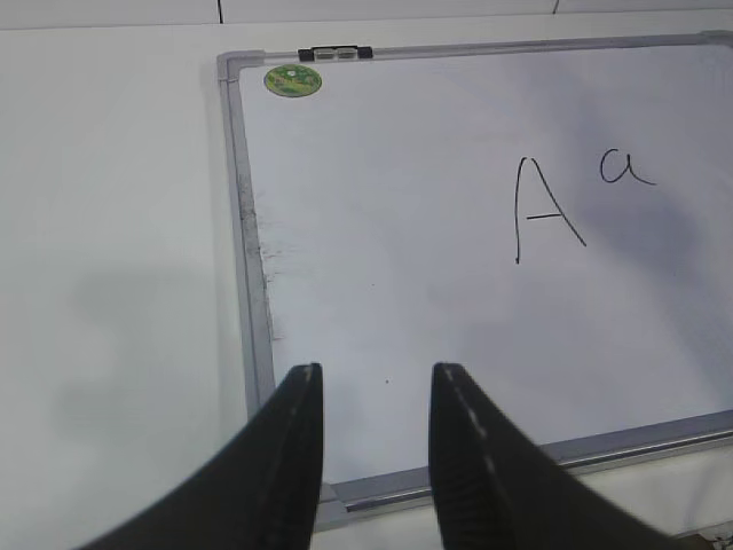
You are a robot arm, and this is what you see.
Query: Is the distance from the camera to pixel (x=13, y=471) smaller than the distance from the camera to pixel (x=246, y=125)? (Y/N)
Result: Y.
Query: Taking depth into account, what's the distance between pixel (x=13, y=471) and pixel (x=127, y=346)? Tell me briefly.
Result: My estimate is 0.087 m.
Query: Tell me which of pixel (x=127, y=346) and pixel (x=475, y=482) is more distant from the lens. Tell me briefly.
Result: I'd go with pixel (x=127, y=346).
